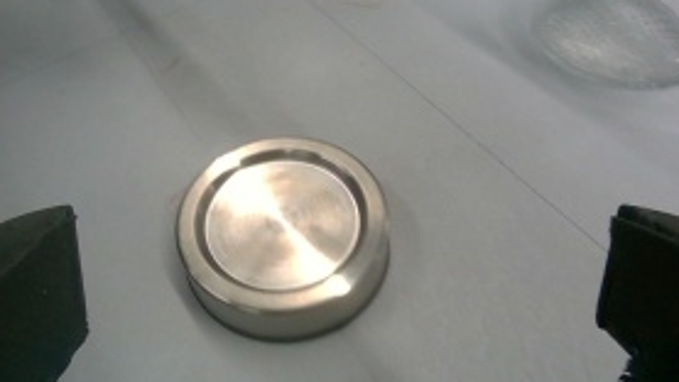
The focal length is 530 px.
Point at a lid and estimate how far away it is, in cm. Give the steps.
Position in the image: (283, 224)
Opposite edges: (180, 239), (386, 239)
Apparent size = 386 - 180 = 206 px
Physical size: about 6.8 cm
Depth = focal length * physical size / apparent size = 530 * 6.8 / 206 = 17.5 cm
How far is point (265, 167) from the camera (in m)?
0.193
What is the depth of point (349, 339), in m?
0.171
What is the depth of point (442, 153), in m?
0.214
